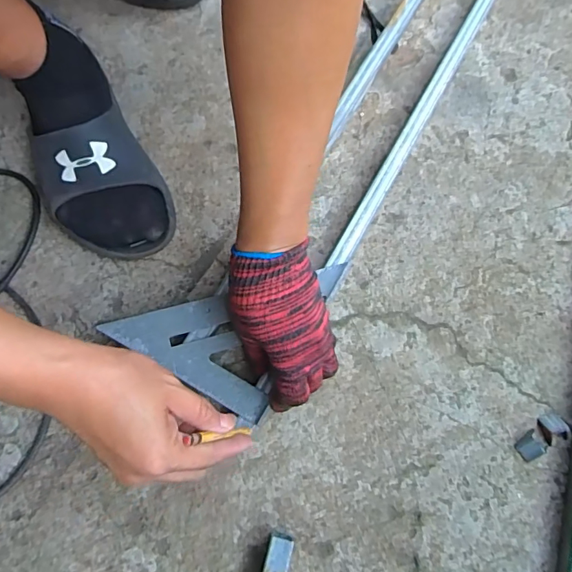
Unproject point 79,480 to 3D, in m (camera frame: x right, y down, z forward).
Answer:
(-0.188, 0.177, 0.434)

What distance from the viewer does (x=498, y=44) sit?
57.9cm

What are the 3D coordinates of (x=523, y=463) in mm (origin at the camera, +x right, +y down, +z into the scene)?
(223, 166, 430)

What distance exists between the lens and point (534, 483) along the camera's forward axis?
16.81 inches

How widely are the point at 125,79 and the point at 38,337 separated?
0.39 m

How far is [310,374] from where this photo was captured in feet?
1.27

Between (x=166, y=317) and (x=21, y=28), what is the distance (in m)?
0.27

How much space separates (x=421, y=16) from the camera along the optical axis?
58.6 cm

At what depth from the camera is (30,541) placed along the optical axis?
0.42m

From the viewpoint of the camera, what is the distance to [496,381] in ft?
1.49

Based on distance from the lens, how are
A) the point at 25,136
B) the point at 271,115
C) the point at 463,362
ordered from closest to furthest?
the point at 271,115
the point at 463,362
the point at 25,136

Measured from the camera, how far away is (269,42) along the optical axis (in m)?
0.27

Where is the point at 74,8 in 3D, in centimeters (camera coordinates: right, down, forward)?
(-27.6, -36.2, 59.7)

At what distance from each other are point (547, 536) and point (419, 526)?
0.12 m

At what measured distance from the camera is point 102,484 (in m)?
0.43

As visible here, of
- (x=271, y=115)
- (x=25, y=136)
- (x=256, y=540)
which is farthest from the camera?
(x=25, y=136)

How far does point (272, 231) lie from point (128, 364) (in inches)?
5.50

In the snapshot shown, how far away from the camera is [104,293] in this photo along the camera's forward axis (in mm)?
487

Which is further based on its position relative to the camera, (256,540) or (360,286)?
(360,286)

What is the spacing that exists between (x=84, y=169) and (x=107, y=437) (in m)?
0.28

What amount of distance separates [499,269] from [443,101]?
0.721 ft
